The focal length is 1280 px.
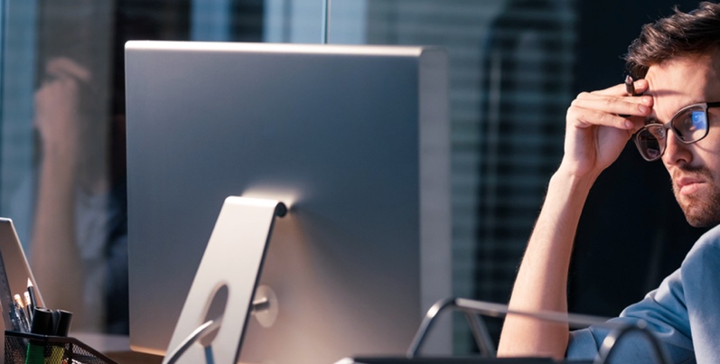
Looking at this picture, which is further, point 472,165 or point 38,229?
point 472,165

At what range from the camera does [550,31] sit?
13.4ft

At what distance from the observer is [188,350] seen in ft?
4.87

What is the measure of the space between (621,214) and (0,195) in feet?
5.38

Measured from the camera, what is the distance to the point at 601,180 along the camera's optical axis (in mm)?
3478

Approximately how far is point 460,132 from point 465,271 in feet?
1.45

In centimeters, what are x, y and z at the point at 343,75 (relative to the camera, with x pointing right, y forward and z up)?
(-2, 133, 11)

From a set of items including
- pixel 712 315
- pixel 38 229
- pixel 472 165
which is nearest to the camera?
pixel 712 315

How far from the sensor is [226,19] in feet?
11.4

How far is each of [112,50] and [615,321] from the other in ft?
6.24

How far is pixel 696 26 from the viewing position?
1.84 metres

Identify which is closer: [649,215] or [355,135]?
[355,135]

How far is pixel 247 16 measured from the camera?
351 centimetres

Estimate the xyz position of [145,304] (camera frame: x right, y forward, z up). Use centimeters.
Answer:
(-27, 161, -15)

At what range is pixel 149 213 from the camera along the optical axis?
5.15 ft

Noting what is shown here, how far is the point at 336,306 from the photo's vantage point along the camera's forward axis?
1.40 meters

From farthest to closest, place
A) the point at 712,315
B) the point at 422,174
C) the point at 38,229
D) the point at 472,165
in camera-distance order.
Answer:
the point at 472,165 → the point at 38,229 → the point at 712,315 → the point at 422,174

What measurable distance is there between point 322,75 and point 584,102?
737 millimetres

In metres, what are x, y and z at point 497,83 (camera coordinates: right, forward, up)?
(0.44, 4.07, 0.32)

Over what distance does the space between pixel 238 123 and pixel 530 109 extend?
274cm

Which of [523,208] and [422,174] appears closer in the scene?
[422,174]

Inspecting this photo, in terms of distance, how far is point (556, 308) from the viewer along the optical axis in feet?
6.34

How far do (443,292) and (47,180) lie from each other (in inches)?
76.7
